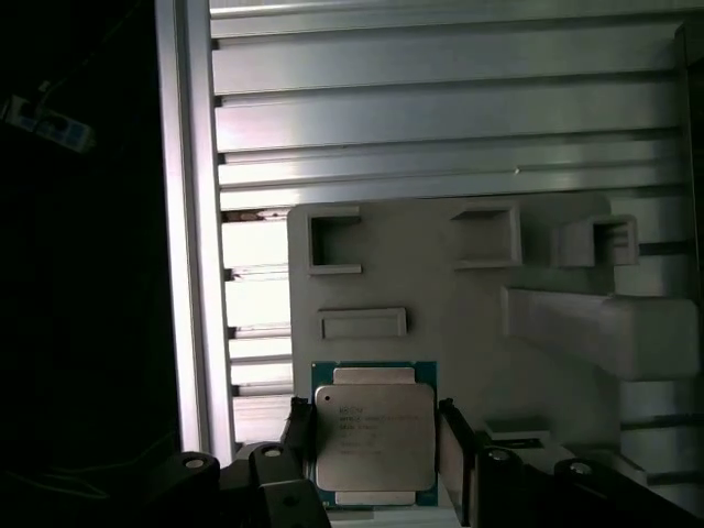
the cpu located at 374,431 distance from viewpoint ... 152 millimetres
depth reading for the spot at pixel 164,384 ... 1133 millimetres
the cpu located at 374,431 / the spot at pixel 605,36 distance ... 308 millimetres
